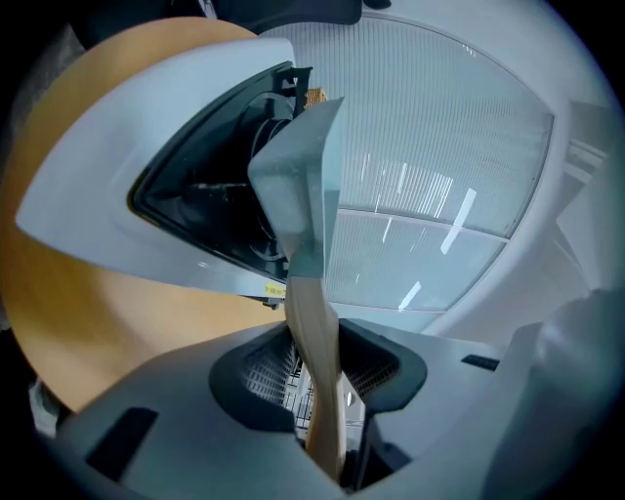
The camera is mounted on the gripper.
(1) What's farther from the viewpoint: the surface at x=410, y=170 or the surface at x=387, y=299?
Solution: surface at x=387, y=299
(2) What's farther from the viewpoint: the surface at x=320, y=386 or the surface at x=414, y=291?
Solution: surface at x=414, y=291
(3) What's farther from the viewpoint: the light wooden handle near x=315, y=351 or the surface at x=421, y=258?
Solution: surface at x=421, y=258
